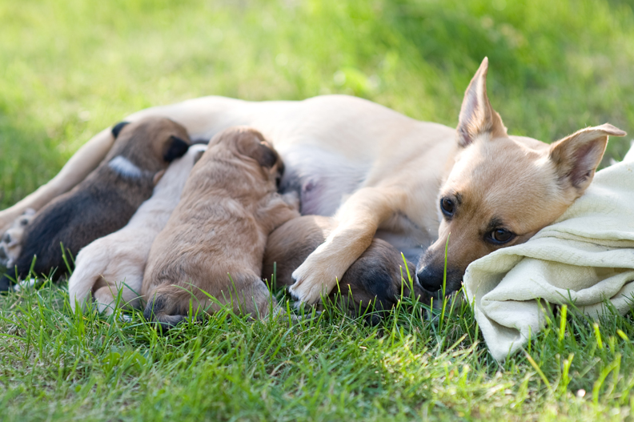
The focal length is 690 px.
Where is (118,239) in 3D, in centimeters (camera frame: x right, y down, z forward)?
(-97, 14, 334)

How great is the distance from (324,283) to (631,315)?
130cm

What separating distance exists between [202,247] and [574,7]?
4237mm

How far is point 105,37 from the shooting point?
6819mm

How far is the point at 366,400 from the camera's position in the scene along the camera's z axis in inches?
103

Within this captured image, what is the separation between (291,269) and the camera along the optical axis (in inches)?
129

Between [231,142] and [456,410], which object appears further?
[231,142]

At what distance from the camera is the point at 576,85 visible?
492cm

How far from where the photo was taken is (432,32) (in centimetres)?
547

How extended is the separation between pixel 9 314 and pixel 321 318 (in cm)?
140

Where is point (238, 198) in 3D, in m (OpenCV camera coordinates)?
(-0.39, -0.06, 3.43)

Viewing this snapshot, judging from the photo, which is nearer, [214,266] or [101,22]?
[214,266]

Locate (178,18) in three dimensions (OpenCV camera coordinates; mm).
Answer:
(-1410, -1954, 7004)

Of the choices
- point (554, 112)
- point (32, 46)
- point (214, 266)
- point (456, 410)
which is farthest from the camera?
point (32, 46)

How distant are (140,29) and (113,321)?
470 centimetres

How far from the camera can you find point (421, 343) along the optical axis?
2.93 metres

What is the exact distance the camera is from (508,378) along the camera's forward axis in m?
2.68

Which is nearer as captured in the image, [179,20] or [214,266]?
[214,266]

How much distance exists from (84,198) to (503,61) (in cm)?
322

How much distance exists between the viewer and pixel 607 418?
2401mm

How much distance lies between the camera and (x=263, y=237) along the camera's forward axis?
3376 mm

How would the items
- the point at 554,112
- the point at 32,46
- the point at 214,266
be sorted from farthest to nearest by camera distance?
the point at 32,46 → the point at 554,112 → the point at 214,266

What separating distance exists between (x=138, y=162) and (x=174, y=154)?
0.70 feet
